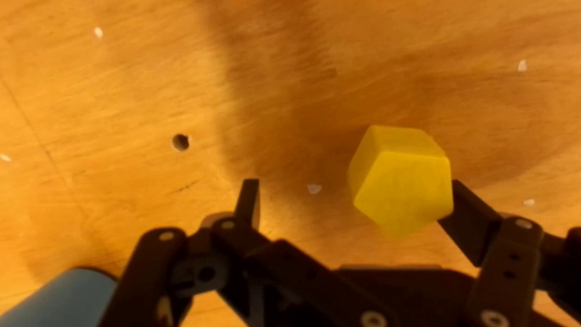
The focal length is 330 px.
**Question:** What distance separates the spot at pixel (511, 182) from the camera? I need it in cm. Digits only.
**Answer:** 16.6

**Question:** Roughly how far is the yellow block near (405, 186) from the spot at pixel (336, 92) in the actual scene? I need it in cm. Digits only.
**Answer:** 5.9

